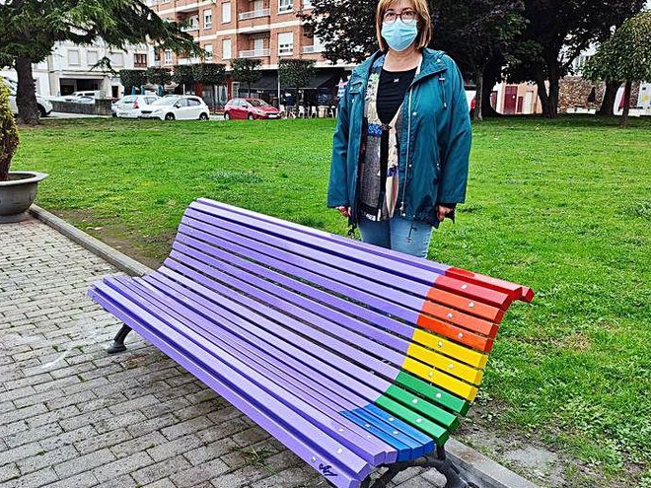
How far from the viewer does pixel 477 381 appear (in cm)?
251

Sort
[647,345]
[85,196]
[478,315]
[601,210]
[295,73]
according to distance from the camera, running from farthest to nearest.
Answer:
[295,73]
[85,196]
[601,210]
[647,345]
[478,315]

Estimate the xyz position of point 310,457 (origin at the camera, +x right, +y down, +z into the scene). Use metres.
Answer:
(-0.06, 0.80, 2.44)

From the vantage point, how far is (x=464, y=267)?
18.9 ft

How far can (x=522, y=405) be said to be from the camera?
3497mm

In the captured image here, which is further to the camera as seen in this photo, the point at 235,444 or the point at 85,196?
the point at 85,196

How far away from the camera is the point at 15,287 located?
576cm

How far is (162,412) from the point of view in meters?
3.58

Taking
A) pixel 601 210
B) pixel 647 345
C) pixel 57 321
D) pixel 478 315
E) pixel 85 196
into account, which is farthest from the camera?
pixel 85 196

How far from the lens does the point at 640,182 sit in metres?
10.1

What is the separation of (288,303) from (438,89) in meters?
1.31

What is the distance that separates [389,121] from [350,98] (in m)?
0.28

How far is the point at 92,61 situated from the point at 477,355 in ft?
223

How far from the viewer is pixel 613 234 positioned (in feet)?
22.7

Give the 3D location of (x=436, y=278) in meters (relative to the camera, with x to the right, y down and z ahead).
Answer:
(0.46, 0.14, 2.77)

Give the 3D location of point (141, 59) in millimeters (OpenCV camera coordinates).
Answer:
(-19885, -19938, 70082)

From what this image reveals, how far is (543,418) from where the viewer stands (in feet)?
11.0

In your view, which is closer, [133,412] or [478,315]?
[478,315]

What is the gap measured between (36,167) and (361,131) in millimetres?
11686

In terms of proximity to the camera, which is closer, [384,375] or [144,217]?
[384,375]

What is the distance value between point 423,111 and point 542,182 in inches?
305

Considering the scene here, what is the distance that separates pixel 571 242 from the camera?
664 centimetres

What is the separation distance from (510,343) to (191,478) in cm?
222
